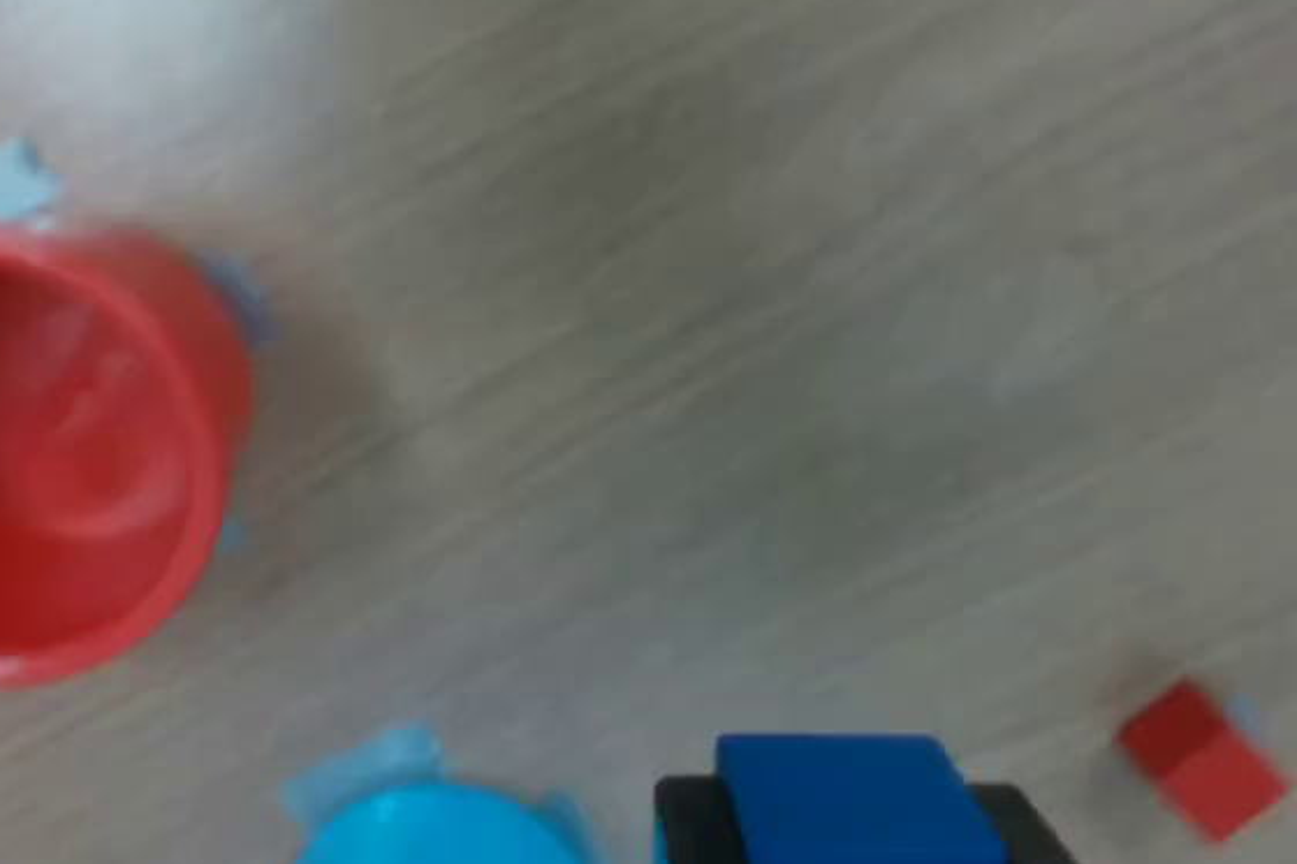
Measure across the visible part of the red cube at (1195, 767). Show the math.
Actual size ≈ 2.4 cm
Edge pixels: (1166, 796), (1236, 728)
Apparent size = √((1236 - 1166)² + (796 - 728)²) = 98 px
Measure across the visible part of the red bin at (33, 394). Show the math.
Actual size ≈ 9.1 cm
Edge pixels: (32, 228), (32, 682)
Apparent size = 682 - 228 = 454 px
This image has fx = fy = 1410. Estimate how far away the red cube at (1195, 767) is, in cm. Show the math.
Distance = focal length · actual size / apparent size = 1410 · 2.4 / 98 = 34.5 cm
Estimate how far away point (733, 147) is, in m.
0.333
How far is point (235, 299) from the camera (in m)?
0.341
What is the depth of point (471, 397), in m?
0.348
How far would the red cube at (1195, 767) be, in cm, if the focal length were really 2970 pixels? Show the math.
Distance = focal length · actual size / apparent size = 2970 · 2.4 / 98 = 72.7 cm
